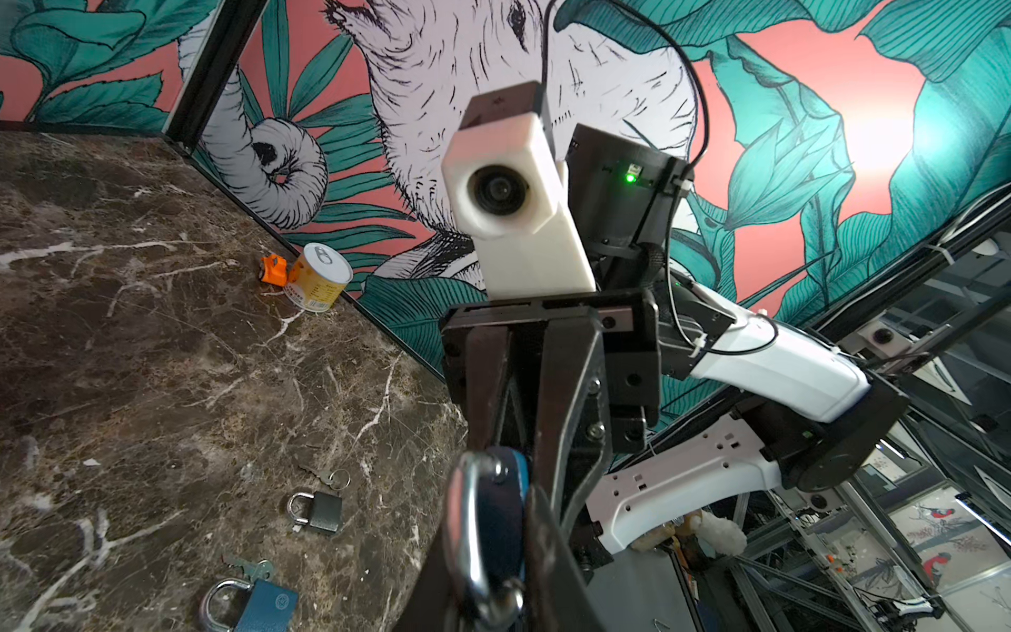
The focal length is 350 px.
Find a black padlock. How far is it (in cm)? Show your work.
Location: (324, 521)
Endpoints: (286, 503), (341, 517)
Size in the image = √((341 - 286)² + (517 - 503)²) = 57 px
True size ≈ 5.2 cm
Distance from the camera = focal length · true size / size in the image = 350 · 5.2 / 57 = 31.9 cm
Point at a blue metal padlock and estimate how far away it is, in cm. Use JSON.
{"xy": [271, 602], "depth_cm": 27.2}
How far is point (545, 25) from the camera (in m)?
0.51
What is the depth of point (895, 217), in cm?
56.8
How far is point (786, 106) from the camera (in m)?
0.52
